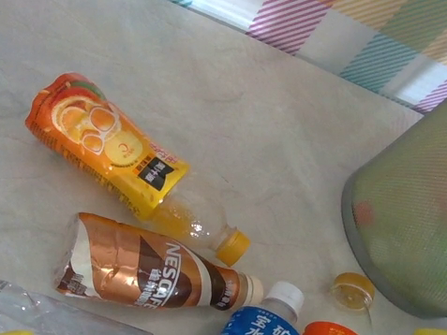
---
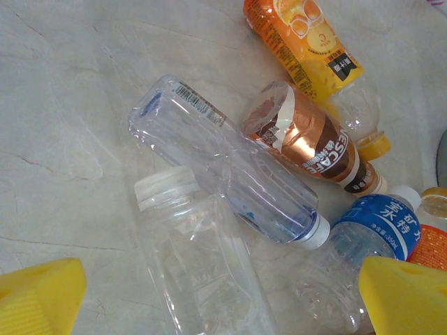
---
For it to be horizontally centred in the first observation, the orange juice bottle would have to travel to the right.
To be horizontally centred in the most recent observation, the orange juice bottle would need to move left.
